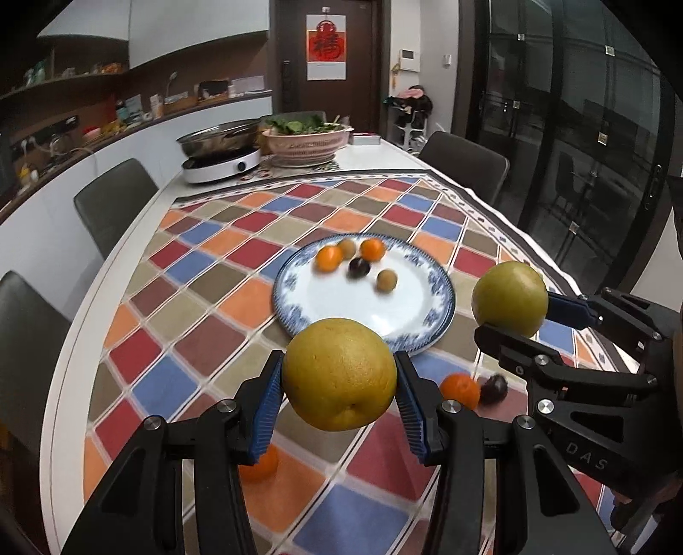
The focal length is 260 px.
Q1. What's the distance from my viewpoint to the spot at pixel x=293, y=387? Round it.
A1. 0.09 m

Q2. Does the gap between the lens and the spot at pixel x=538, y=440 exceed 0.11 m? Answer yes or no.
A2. no

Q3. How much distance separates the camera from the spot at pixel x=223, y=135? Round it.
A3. 0.53 m

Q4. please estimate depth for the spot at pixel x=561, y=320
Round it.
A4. 0.11 m

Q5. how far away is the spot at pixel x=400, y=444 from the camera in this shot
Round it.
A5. 0.19 m

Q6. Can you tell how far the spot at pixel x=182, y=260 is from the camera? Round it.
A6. 0.37 m

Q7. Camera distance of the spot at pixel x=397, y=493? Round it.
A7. 0.16 m

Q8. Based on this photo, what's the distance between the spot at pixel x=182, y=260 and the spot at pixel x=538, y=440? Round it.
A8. 0.46 m

